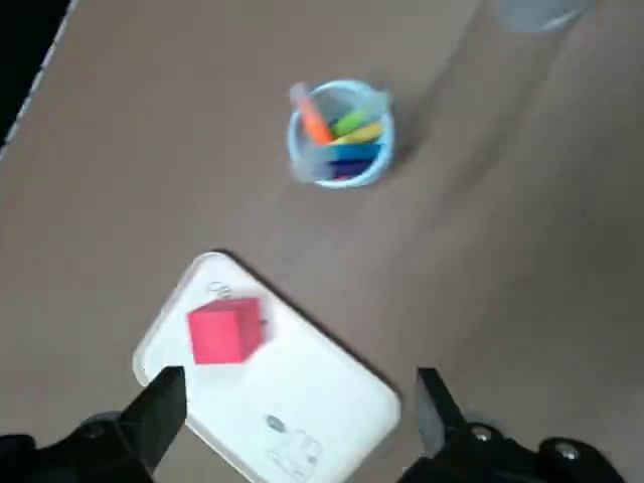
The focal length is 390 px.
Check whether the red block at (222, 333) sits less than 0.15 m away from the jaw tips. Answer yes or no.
No

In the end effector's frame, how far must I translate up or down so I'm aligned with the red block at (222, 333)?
0.074 m down

